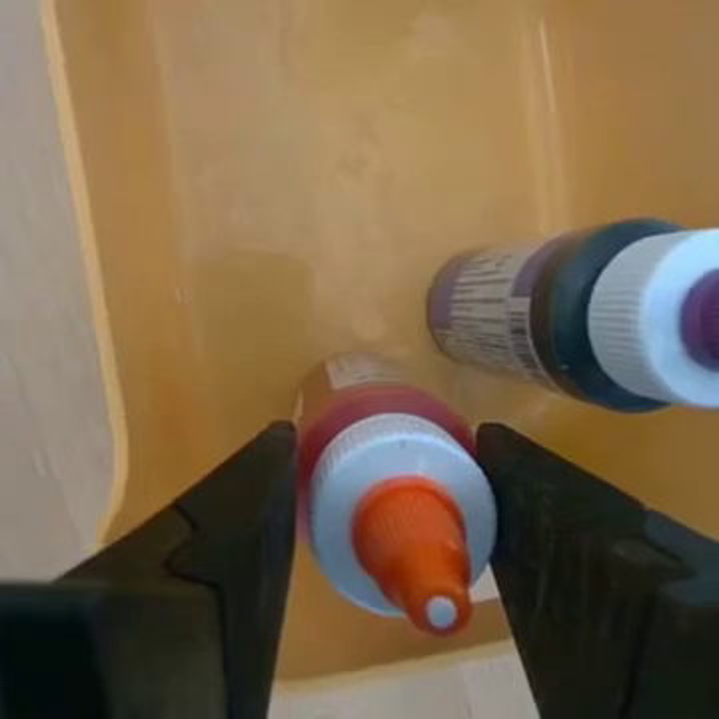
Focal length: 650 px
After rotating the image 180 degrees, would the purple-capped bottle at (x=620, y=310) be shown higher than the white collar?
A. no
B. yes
A
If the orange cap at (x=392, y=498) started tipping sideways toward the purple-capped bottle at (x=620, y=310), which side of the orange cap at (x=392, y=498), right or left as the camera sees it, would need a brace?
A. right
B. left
A
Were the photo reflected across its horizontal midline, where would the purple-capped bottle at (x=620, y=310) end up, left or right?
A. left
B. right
B
